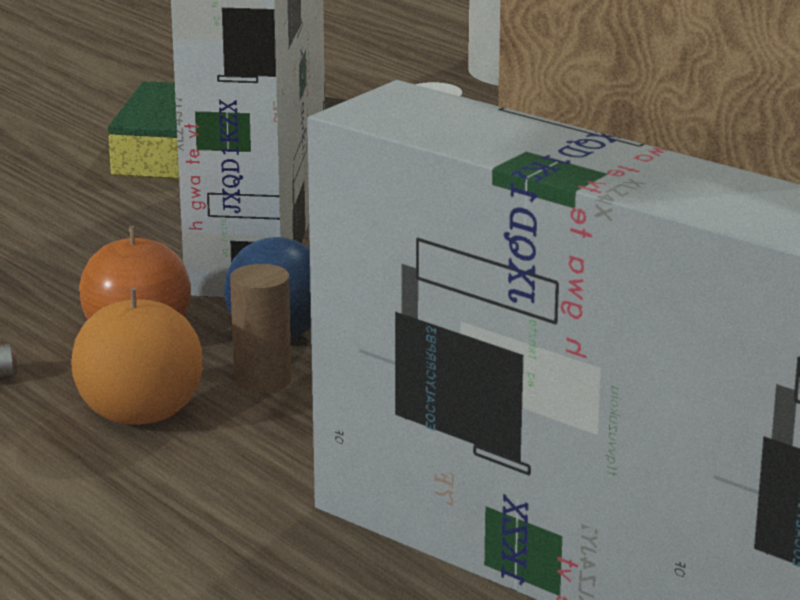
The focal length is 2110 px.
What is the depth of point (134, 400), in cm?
103.9
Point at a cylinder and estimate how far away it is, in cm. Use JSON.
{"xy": [261, 327], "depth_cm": 108.5}
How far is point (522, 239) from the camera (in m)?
0.859
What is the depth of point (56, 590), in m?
0.930
